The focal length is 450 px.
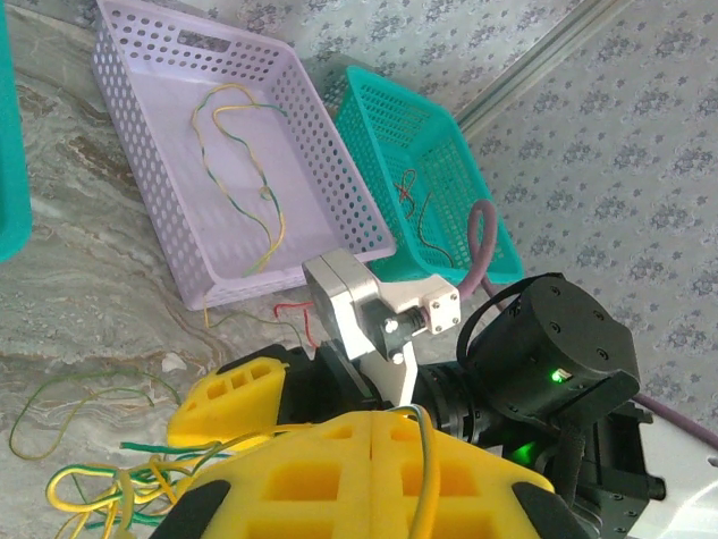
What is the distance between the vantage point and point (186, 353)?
41.1cm

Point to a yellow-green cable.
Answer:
(262, 190)

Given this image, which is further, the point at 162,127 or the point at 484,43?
the point at 484,43

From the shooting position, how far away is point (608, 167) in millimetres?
738

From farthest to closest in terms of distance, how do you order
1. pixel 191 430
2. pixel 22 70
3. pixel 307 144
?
1. pixel 307 144
2. pixel 22 70
3. pixel 191 430

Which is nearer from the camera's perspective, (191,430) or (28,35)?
(191,430)

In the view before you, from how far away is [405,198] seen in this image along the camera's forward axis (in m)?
0.770

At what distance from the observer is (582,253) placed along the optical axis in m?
0.769

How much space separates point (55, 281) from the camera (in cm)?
36.9

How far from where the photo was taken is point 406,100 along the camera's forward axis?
74.2 cm

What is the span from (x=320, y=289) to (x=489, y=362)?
0.333 ft

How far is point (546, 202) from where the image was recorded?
0.816 metres

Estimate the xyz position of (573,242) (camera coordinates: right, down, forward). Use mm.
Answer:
(380, -48, 780)

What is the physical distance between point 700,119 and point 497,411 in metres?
0.664

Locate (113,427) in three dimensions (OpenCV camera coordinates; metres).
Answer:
(-0.192, 0.123, 0.347)

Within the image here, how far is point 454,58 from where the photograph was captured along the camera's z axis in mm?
761

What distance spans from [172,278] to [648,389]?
71.7 cm

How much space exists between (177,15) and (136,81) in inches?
3.53
